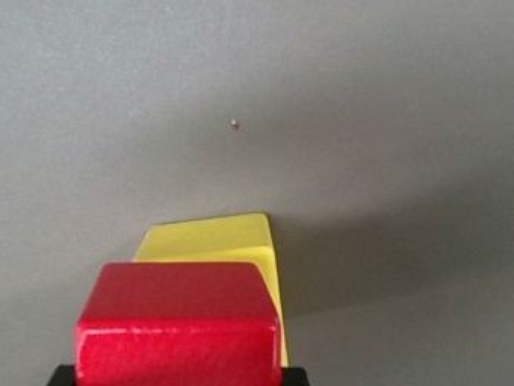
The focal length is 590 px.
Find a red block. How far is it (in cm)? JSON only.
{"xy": [179, 374], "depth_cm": 14.4}
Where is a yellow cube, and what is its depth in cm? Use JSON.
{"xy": [236, 238], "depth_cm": 22.1}
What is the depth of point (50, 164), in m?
0.25
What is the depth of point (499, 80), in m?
0.24
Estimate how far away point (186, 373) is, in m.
0.14
